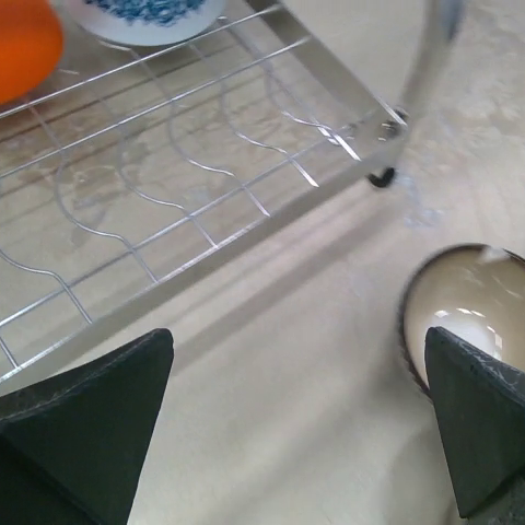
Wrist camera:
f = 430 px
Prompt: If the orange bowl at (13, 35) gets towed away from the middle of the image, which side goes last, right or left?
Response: right

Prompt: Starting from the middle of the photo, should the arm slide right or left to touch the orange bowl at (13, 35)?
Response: left

